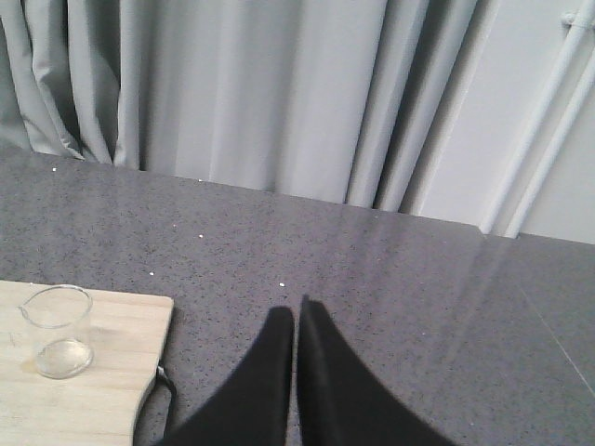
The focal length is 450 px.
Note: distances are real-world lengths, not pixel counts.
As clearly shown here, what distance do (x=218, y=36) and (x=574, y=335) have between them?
627 mm

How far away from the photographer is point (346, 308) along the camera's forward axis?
0.542 meters

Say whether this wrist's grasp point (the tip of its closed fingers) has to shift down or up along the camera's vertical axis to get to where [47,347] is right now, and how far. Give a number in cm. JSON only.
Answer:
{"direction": "down", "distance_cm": 8.0}

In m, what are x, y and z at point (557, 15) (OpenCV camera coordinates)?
(0.358, -0.276, 0.639)

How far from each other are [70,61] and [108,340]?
433 millimetres

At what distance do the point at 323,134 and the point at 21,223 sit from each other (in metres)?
0.435

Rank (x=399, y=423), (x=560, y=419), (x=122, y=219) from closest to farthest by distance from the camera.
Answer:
(x=399, y=423), (x=560, y=419), (x=122, y=219)

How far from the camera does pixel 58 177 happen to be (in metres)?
0.672

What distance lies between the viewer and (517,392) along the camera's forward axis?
0.479 meters

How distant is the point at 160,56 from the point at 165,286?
14.38 inches

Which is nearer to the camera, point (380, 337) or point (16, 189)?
point (380, 337)

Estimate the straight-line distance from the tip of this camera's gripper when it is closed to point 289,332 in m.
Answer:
0.022

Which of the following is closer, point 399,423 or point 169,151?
point 399,423

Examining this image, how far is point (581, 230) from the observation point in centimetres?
81.3

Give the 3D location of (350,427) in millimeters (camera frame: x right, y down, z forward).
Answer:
(7, 30, 65)

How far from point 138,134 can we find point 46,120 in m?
0.133

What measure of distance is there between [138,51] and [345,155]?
0.344 meters

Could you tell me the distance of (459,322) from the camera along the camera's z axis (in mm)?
562

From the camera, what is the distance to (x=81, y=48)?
0.634 m

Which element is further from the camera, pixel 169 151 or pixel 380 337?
pixel 169 151

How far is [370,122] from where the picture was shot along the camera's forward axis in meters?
0.717

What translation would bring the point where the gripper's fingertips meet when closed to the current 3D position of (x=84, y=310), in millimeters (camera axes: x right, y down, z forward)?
(-181, 50, 264)

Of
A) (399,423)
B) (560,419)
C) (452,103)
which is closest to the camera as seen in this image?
(399,423)

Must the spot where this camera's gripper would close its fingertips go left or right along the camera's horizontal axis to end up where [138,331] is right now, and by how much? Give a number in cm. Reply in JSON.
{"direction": "left", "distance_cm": 15.3}

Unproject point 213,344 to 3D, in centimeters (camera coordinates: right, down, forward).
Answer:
(-8.7, 13.1, 45.5)

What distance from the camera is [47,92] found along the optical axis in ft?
2.162

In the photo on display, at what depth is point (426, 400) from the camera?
1.468 ft
